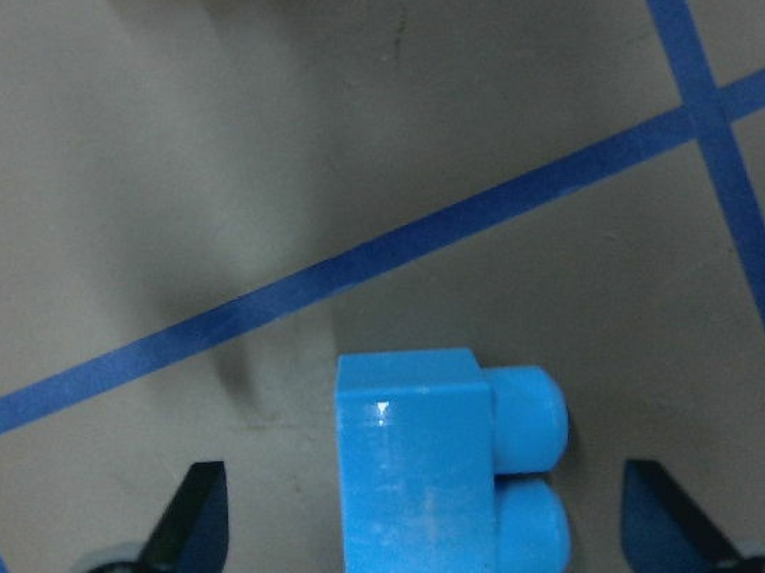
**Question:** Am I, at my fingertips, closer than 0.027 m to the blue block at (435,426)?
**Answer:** yes

